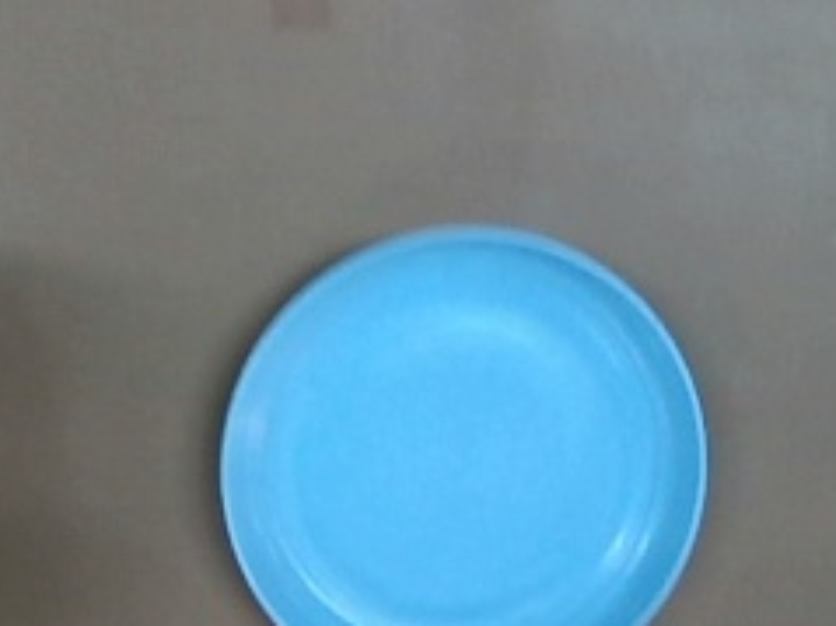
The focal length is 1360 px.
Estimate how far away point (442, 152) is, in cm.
55.7
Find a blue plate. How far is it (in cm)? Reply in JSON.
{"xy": [463, 449], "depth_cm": 56.5}
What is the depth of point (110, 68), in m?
0.549
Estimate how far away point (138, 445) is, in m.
0.566
